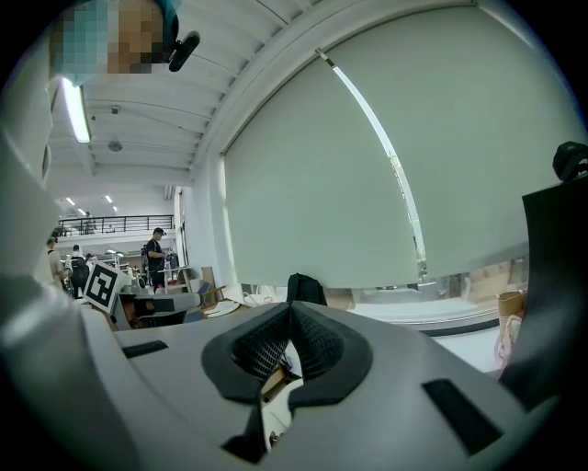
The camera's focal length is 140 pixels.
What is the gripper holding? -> The gripper doesn't appear to be holding anything.
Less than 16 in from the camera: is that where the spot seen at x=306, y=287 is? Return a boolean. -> false
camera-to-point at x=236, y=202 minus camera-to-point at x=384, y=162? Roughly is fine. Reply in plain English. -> It's 36 in farther away.
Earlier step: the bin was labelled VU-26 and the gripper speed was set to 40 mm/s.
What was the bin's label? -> VU-26.
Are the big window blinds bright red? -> No, they're pale grey-green.
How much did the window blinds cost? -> Can't tell from the photo.
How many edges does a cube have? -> A cube has 12 edges.
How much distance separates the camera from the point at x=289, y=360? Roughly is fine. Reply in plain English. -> 31 in from the camera.
